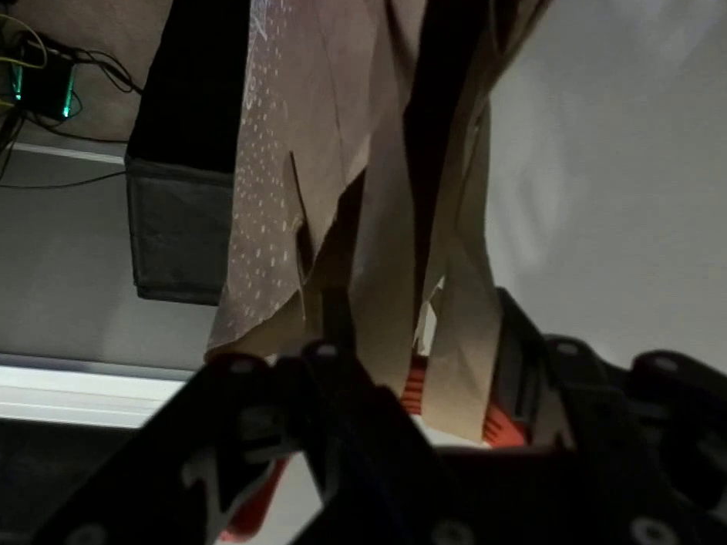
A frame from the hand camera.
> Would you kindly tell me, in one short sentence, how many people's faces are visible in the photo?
There are no faces visible in the photo.
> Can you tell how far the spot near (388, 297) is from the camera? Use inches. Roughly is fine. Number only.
7
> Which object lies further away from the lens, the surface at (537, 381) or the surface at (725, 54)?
surface at (725, 54)
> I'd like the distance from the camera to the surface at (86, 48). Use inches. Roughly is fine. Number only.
67
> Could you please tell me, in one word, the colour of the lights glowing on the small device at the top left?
Green
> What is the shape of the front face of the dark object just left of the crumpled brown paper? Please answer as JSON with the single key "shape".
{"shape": "rectangular"}
